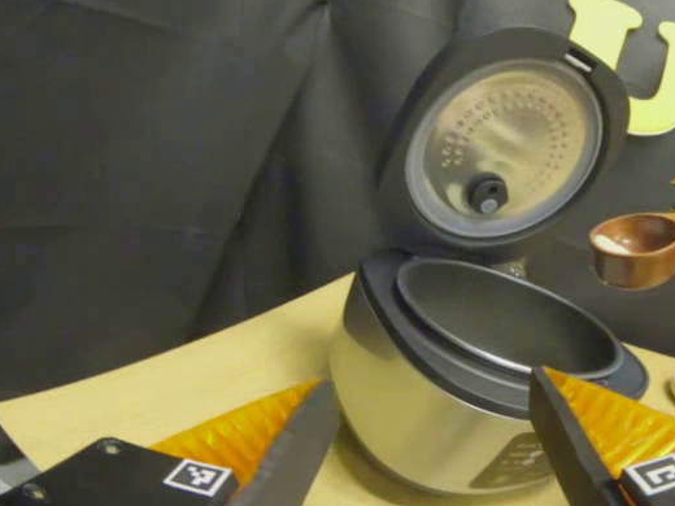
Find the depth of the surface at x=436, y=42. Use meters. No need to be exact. About 0.77 m
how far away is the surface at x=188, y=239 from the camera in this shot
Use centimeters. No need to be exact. About 77 cm
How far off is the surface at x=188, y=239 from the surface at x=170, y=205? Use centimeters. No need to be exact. About 9 cm
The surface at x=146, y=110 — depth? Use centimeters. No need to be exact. About 59 cm
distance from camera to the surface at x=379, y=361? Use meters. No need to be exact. About 0.27 m
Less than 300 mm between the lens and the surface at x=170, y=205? No
